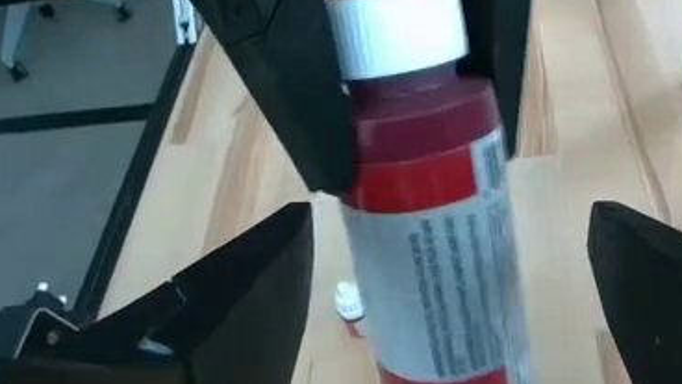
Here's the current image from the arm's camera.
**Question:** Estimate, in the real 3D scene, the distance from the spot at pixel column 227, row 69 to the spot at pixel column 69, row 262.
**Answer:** 1233 mm

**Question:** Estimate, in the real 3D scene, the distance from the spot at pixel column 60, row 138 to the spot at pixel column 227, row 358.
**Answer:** 2027 mm

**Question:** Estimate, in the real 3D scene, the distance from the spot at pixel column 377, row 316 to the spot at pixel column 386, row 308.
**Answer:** 4 mm

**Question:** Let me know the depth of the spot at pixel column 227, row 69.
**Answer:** 555 mm

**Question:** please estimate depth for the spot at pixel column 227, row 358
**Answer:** 72 mm

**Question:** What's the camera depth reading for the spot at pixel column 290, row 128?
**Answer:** 105 mm

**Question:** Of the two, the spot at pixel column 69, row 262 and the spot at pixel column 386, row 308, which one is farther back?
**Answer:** the spot at pixel column 69, row 262

